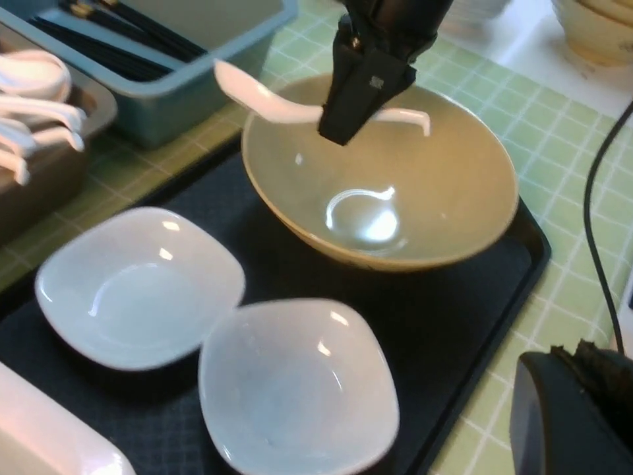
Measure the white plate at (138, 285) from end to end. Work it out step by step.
Physical size ≈ 12.6 cm
Edges: (78, 351), (196, 225)
Size in the image = sqrt((196 - 78)^2 + (351 - 225)^2) = 173 px
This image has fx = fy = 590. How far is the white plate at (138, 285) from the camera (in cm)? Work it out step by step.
Distance from the camera = focal length * physical size / size in the image = 590 * 12.6 / 173 = 43.0 cm
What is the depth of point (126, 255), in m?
0.45
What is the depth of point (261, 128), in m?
0.49
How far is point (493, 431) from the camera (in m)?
0.42
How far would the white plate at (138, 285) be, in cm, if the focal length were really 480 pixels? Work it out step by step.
Distance from the camera = focal length * physical size / size in the image = 480 * 12.6 / 173 = 35.0 cm
